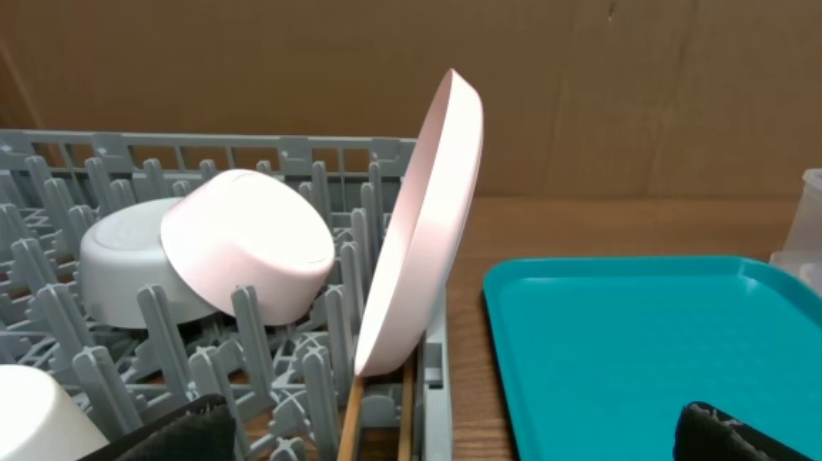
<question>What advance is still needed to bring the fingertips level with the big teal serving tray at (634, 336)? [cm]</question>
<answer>24.1 centimetres along the approach axis.</answer>
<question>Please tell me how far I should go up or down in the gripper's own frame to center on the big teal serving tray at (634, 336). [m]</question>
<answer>Shift 0.153 metres down.</answer>
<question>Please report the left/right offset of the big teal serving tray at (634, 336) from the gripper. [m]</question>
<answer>That's 0.145 metres right.</answer>
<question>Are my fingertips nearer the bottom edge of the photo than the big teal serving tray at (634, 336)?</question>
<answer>Yes.</answer>
